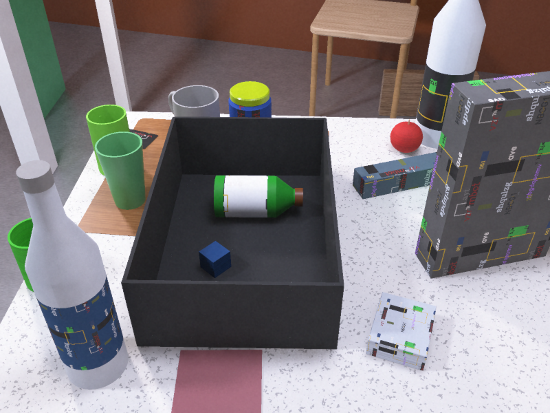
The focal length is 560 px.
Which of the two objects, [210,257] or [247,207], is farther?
[247,207]

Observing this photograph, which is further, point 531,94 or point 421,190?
point 421,190

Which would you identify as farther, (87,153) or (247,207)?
(87,153)

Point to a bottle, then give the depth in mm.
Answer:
(254, 196), 881 mm

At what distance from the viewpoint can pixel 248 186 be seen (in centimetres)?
88.5

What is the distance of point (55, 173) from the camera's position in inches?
93.54

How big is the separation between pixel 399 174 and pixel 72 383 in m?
0.60

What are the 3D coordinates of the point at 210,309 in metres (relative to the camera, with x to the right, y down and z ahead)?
(-0.079, 0.125, 0.682)

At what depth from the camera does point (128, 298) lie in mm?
672

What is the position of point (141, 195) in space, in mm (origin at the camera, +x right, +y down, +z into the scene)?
(-224, -18, 943)

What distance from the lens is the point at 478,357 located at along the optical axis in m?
0.72

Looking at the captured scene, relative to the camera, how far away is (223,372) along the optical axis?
699mm

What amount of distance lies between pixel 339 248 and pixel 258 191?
0.22 metres

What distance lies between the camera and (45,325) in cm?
75.9

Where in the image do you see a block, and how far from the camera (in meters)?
(214,259), 0.805 meters

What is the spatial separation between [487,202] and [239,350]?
15.06 inches

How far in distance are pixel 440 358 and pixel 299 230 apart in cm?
29.5

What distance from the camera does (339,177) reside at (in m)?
1.02

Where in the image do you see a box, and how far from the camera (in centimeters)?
(489, 177), 72.2 centimeters

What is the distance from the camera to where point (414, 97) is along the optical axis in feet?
8.75
